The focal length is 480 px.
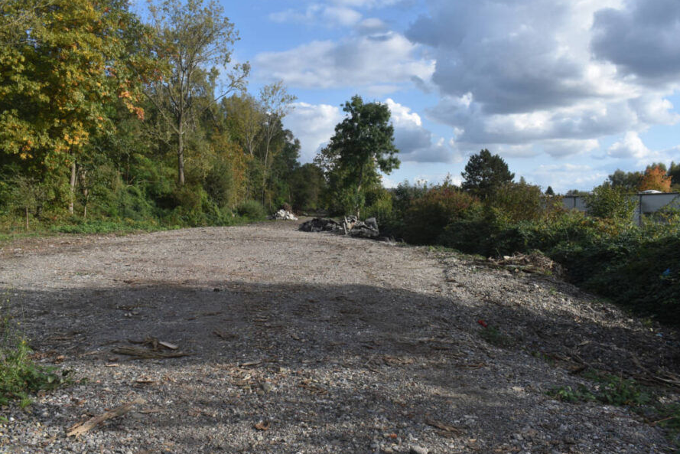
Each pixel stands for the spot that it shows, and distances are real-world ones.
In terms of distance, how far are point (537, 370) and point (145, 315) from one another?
170 inches

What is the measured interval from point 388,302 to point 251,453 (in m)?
4.13

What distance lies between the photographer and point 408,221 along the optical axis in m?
19.1

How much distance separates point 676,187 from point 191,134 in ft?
110

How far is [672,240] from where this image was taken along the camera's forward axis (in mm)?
8445

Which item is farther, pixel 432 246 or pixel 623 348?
pixel 432 246

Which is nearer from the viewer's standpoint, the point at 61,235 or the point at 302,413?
the point at 302,413

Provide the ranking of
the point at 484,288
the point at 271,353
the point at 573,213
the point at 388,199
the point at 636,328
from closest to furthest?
the point at 271,353, the point at 636,328, the point at 484,288, the point at 573,213, the point at 388,199

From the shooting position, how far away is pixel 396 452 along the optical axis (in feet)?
9.63

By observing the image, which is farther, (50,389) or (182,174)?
(182,174)

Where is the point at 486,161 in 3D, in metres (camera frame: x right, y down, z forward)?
(14.80, -6.65, 49.46)

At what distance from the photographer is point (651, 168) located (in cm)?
4862

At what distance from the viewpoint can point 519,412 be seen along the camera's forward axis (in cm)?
356

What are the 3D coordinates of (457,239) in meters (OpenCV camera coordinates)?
(3.72, 0.40, 15.35)

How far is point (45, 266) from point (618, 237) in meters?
11.5

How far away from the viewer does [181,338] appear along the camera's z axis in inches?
193

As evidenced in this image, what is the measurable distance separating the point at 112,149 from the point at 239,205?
12.6 metres

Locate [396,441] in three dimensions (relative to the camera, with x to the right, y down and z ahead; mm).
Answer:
(362, 1377, 3064)

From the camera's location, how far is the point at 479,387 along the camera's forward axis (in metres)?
4.00

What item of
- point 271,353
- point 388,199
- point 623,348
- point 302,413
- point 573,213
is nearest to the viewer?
point 302,413

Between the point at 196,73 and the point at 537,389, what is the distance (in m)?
25.9

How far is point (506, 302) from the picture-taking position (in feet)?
24.7

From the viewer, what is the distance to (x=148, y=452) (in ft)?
9.27
